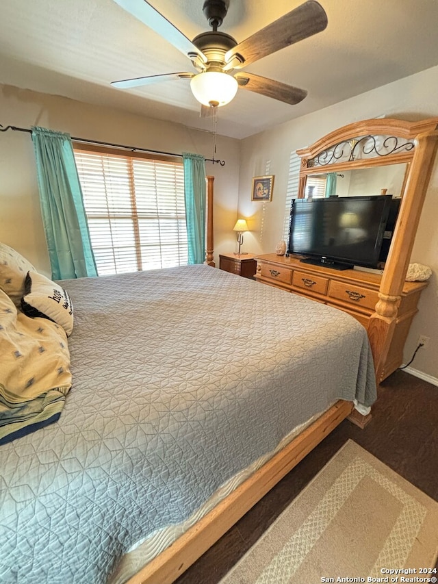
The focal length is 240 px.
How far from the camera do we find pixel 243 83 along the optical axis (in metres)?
1.47

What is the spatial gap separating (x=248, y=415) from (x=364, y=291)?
1579mm

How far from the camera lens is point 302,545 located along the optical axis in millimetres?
1076

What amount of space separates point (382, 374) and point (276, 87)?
2.23 m

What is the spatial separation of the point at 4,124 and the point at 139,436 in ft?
10.1

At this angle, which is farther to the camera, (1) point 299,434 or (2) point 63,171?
(2) point 63,171

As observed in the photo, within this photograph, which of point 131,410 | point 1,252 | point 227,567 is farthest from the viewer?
point 1,252

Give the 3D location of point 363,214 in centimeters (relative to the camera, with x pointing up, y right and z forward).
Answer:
(69, 129, 217)

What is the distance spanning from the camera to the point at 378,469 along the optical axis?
4.56 feet

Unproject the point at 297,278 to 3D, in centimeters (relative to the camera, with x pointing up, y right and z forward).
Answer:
(14, 82, 252)

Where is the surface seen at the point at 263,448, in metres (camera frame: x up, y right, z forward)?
(-0.68, 0.19, 1.04)

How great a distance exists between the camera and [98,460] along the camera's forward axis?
656mm

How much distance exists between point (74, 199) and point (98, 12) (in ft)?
5.34

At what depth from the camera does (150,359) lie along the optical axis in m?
1.05

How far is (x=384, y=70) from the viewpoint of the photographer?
187 centimetres

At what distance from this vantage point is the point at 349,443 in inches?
60.4

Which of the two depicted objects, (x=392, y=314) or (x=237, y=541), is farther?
(x=392, y=314)

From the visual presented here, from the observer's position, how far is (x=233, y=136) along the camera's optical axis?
11.8ft

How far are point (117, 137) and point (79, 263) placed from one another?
1512 mm

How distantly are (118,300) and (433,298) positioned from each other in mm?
2535

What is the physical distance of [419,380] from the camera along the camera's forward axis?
85.0 inches

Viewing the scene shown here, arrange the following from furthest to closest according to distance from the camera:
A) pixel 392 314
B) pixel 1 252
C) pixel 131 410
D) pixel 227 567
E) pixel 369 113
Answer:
pixel 369 113, pixel 392 314, pixel 1 252, pixel 227 567, pixel 131 410

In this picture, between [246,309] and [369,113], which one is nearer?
[246,309]
